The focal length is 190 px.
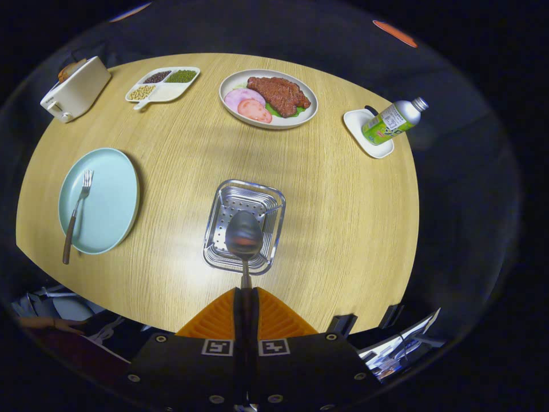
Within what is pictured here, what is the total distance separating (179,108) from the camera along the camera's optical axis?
0.939ft

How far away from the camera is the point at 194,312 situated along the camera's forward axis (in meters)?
0.238

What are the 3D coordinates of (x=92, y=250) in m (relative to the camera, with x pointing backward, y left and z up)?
(-0.194, 0.302, -0.084)

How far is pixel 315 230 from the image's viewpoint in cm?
30.5

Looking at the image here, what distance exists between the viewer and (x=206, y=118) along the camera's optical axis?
0.966 feet

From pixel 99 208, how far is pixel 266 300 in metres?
0.322

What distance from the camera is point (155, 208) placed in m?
0.252

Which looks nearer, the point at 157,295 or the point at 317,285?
the point at 157,295

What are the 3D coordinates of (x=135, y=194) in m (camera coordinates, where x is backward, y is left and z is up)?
(-0.218, 0.201, 0.022)

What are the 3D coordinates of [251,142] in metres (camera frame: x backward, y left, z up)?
(-0.305, 0.037, 0.126)

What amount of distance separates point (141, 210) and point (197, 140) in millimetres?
166

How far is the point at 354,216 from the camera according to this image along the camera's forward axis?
327 millimetres

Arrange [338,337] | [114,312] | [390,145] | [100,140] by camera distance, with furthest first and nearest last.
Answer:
[390,145]
[100,140]
[114,312]
[338,337]

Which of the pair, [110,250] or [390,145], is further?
[390,145]

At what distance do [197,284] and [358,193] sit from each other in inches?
13.28

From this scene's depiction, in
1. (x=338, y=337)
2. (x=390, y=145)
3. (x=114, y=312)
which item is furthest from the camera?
(x=390, y=145)

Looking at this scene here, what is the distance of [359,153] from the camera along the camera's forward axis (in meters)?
0.355

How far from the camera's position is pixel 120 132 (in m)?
0.250

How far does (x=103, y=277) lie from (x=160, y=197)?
0.690 feet

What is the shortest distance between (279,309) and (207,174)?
9.75 inches

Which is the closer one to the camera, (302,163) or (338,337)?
(338,337)

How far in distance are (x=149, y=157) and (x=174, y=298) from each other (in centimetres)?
28.0

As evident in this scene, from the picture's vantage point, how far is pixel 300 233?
11.75 inches
